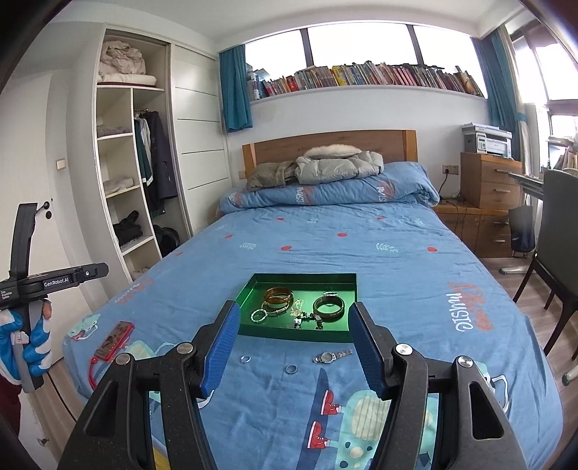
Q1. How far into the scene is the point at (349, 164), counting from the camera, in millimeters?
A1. About 1375 millimeters.

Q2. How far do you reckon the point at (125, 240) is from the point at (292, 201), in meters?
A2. About 1.191 meters.

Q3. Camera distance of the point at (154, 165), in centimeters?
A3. About 132.3 centimeters.

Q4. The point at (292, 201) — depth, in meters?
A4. About 1.492 meters.

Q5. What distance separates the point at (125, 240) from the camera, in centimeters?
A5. About 118.2 centimeters.

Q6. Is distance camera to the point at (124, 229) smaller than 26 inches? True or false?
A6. False.

